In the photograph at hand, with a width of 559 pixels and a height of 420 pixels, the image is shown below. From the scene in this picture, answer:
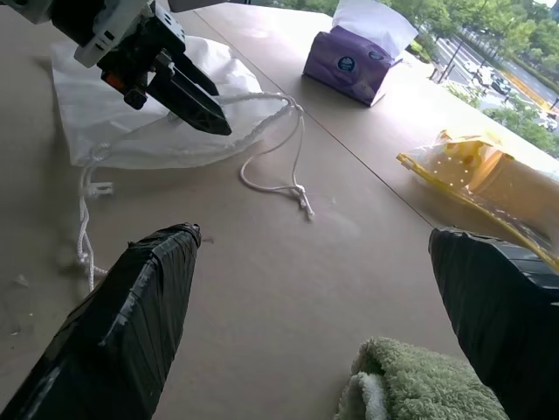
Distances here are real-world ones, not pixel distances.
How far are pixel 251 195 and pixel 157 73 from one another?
115mm

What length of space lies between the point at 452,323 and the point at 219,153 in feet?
0.826

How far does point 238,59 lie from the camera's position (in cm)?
50.5

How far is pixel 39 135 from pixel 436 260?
0.964 feet

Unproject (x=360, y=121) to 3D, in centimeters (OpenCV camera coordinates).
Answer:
(11.5, -11.9, 46.9)

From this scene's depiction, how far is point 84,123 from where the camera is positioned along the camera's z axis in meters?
0.288

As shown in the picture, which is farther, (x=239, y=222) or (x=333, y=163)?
(x=333, y=163)

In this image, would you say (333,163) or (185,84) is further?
(333,163)

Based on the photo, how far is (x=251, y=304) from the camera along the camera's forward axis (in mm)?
216

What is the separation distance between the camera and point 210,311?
0.204 meters

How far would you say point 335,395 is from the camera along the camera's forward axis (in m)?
0.179

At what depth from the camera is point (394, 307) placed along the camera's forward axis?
0.796 feet

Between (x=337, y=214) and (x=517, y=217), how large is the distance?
0.215m

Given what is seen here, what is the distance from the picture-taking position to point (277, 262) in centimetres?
24.7

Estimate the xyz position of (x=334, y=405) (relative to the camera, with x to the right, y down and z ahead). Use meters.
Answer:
(0.030, 0.100, 0.176)

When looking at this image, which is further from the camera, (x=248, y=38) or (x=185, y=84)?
(x=248, y=38)

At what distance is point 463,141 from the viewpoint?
377 millimetres

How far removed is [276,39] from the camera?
61.6 cm

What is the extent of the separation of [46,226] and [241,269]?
12.4 cm

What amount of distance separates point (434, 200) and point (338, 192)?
0.386 ft

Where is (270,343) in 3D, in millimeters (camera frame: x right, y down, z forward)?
(-3, 77, 198)

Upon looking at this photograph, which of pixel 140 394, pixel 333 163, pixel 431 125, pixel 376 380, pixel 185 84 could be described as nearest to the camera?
pixel 140 394

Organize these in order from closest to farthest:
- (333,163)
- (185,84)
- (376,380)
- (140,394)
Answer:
(140,394)
(376,380)
(185,84)
(333,163)
